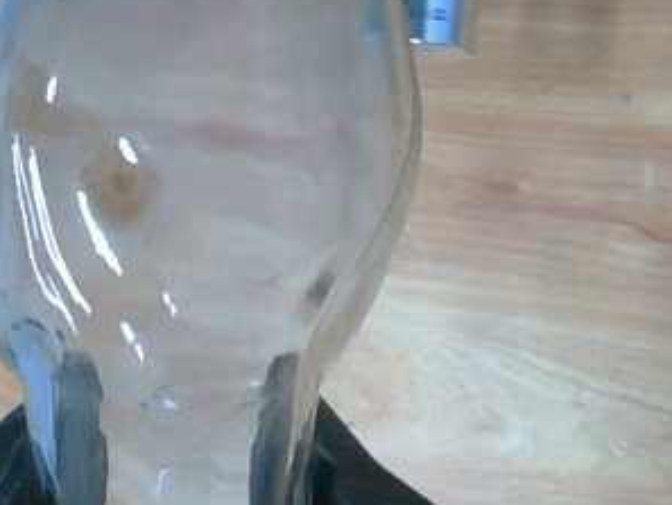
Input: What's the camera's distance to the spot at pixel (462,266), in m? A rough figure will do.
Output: 0.39
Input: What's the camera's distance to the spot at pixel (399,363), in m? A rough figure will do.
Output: 0.40
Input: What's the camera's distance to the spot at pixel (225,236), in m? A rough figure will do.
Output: 0.11
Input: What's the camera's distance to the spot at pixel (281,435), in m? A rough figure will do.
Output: 0.11
